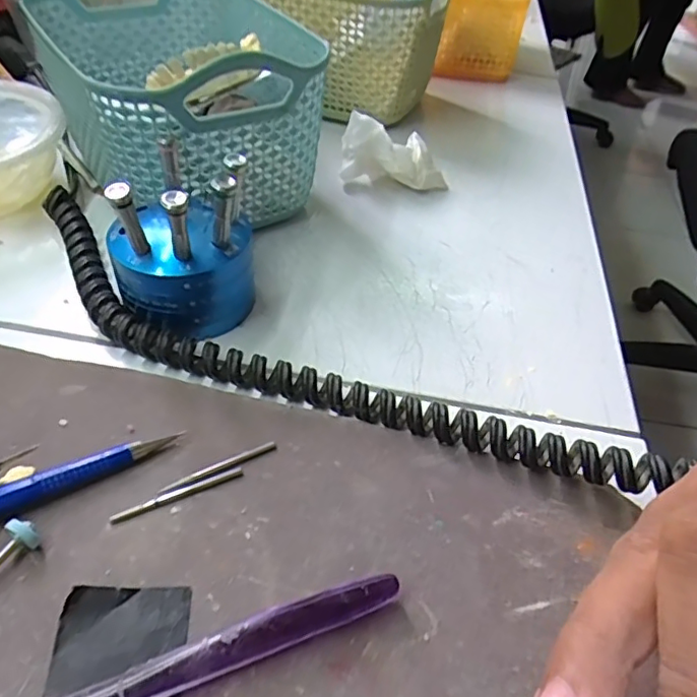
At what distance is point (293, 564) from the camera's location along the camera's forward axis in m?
0.18

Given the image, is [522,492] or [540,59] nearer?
[522,492]

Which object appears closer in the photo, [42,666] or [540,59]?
[42,666]

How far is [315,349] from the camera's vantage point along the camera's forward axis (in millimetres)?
258

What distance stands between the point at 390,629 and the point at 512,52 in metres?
0.47

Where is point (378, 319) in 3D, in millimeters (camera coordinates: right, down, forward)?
(14, -14, 277)

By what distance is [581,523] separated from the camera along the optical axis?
0.20 meters

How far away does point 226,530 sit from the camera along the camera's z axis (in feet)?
0.63

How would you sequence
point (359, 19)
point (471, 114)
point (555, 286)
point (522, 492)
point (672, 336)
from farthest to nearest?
1. point (672, 336)
2. point (471, 114)
3. point (359, 19)
4. point (555, 286)
5. point (522, 492)

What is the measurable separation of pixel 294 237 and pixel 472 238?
0.324 ft

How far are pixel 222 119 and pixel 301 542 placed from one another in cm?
17.8

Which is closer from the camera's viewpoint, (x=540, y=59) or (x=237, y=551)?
(x=237, y=551)

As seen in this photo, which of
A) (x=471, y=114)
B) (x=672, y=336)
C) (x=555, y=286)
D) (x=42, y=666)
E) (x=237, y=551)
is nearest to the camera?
(x=42, y=666)

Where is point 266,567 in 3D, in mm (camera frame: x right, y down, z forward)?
(-25, 68, 183)

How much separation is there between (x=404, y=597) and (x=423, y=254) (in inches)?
7.40

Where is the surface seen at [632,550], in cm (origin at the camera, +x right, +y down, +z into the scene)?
(6.3, 4.5, 13.2)

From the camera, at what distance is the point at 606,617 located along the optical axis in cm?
12.0

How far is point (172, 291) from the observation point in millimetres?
239

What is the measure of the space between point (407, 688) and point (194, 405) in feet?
0.39

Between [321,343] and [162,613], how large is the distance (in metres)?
0.13

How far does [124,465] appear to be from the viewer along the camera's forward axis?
20.2 cm

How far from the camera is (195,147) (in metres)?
0.26

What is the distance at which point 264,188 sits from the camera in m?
0.29
